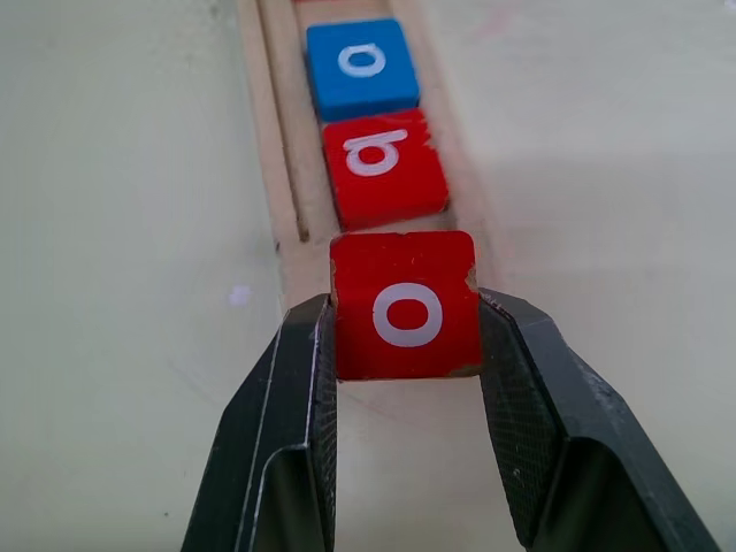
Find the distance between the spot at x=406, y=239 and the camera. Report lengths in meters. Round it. The camera is separated from the spot at x=406, y=239 by 0.10 meters.
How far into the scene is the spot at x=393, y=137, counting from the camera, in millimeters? Looking through the camera, the spot at x=393, y=137 is about 132 millimeters away.
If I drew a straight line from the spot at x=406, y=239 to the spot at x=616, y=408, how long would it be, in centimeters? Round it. The real-world distance between the spot at x=406, y=239 and the spot at x=616, y=408 is approximately 6 centimeters.
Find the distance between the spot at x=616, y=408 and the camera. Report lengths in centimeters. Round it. In camera coordinates, the spot at x=616, y=408 has a depth of 6 centimeters.
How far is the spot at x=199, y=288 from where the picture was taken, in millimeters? The camera sees the spot at x=199, y=288 at a depth of 125 millimeters.
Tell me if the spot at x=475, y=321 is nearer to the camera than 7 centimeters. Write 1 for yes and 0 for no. 0
